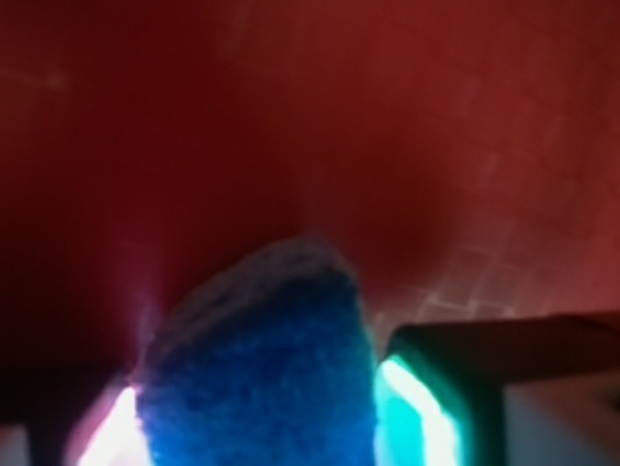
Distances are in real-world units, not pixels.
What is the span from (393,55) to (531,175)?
3.5cm

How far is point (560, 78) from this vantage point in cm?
7.7

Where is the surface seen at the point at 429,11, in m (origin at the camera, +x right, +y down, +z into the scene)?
(0.017, -0.031, 0.066)

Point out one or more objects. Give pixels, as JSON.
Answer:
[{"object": "sponge", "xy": [262, 405]}]

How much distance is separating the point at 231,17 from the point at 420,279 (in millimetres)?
53

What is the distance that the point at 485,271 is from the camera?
3.44 inches

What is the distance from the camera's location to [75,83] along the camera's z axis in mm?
54

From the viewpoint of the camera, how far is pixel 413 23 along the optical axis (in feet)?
0.21

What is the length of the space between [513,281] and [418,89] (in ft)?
0.14

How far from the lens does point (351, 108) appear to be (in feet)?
0.22

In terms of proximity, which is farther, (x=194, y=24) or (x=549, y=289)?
(x=549, y=289)

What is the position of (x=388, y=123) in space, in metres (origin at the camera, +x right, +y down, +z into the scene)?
(0.012, -0.016, 0.070)

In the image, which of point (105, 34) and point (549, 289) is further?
point (549, 289)

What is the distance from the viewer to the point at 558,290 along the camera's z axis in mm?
96

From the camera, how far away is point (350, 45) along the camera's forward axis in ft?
0.21

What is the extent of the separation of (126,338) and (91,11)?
1.81 inches

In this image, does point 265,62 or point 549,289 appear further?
point 549,289

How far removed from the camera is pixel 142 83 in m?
0.06
